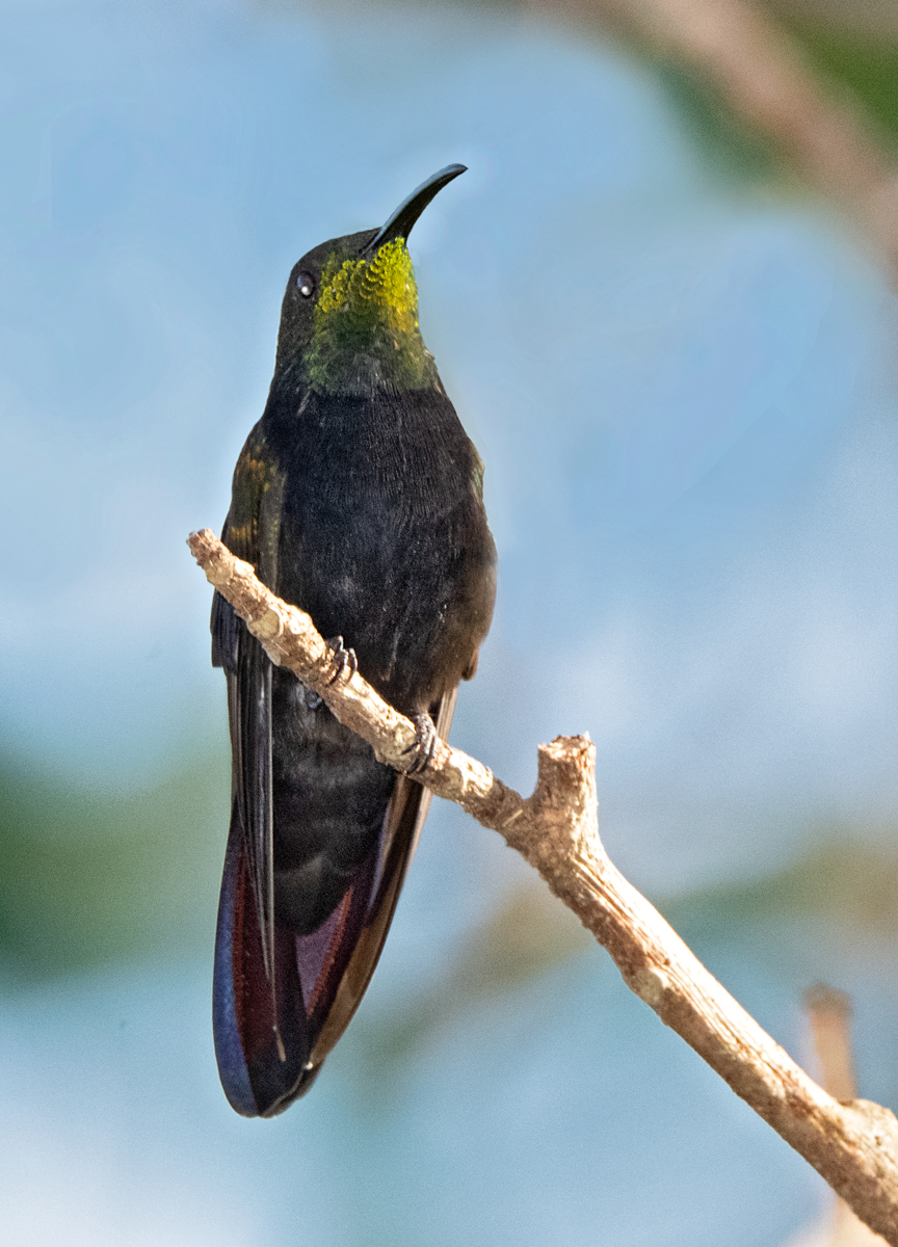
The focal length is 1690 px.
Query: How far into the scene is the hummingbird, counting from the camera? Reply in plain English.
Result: Estimated at 19.3 centimeters.
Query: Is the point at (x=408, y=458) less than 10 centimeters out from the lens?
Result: No.
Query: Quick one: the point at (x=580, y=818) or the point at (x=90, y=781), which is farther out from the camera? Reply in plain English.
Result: The point at (x=90, y=781) is further away.
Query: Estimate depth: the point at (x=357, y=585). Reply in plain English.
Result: Its depth is about 19.1 centimeters.
